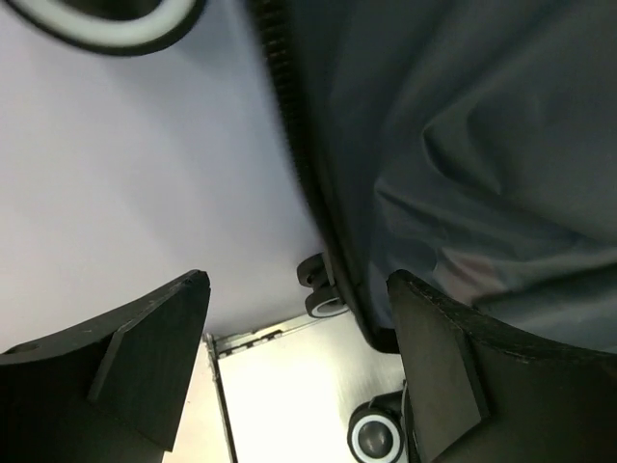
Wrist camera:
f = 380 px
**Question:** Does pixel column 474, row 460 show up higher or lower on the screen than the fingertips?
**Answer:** Pixel column 474, row 460 is lower in the photo.

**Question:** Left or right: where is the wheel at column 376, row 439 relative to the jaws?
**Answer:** I'd say right.

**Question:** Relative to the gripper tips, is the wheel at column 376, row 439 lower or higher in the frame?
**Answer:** The wheel at column 376, row 439 is lower in the frame.

